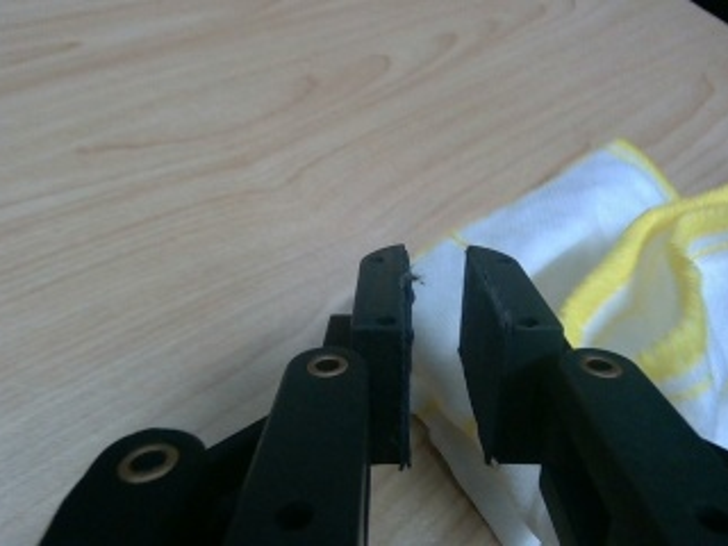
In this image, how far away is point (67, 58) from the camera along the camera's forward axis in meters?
0.20

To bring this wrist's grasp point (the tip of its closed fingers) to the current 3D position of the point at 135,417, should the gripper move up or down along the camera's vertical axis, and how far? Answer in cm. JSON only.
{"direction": "down", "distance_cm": 2.9}

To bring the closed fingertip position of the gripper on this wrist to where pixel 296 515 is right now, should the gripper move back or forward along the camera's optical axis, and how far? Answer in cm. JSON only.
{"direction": "back", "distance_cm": 6.4}

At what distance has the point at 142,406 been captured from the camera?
0.13 metres

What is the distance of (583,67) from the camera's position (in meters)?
0.27

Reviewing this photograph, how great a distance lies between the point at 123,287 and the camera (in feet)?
0.48

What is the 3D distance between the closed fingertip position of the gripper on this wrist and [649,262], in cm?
5.3

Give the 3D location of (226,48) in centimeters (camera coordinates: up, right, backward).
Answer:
(9.9, -6.0, -22.0)

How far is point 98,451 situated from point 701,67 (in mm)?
369

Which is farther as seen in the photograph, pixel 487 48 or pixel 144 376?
pixel 487 48

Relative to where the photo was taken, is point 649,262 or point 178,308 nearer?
point 649,262

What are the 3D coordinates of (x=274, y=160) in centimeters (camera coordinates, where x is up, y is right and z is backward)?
(4.2, -3.3, -18.7)

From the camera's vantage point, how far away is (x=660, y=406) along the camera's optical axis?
2.28 inches

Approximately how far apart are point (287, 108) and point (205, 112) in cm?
3.2

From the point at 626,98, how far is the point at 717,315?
17.9cm

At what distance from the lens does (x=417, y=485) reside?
0.426 ft

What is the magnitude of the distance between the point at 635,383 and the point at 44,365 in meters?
0.14

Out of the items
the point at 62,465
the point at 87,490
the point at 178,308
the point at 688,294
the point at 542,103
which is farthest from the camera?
the point at 542,103

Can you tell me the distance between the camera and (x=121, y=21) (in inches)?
8.57

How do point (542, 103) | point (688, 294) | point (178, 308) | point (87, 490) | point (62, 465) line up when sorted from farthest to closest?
1. point (542, 103)
2. point (178, 308)
3. point (62, 465)
4. point (688, 294)
5. point (87, 490)

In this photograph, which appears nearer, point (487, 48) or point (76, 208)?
point (76, 208)

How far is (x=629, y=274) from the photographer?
11.3cm

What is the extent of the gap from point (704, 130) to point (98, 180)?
288 millimetres

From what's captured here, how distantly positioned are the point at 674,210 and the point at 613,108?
0.15m

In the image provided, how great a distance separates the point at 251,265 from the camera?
15.9 cm

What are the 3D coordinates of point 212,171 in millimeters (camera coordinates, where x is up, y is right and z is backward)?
(36, -53, -178)

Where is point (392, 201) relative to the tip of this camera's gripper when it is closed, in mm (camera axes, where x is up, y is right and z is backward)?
(34, -5, -72)
